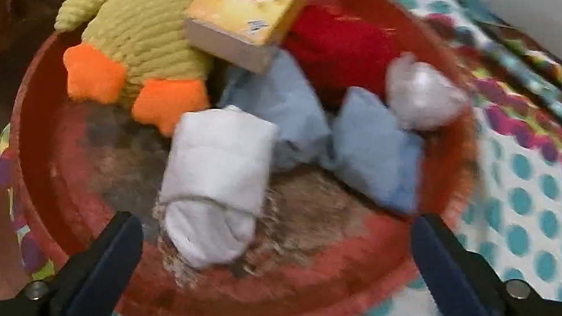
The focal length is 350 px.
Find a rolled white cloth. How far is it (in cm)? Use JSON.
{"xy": [215, 182], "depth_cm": 16.5}
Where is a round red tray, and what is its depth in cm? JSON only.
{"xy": [221, 302], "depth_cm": 17.5}
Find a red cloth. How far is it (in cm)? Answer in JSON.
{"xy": [336, 50], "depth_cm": 22.3}
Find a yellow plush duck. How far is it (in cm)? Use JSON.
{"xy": [147, 27], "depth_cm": 20.3}
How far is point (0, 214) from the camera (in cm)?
82.8
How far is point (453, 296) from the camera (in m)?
0.074
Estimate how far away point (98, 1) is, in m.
0.228
